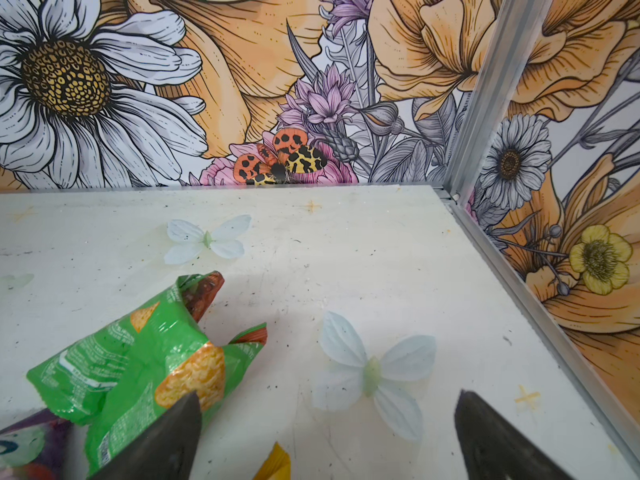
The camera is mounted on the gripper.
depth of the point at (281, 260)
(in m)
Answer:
~0.311m.
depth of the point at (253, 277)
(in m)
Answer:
~0.291m.
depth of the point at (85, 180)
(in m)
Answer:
~0.443m.
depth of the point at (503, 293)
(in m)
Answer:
~0.280m.
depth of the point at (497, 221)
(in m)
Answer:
~0.406m.
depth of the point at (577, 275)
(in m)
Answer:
~0.287m.
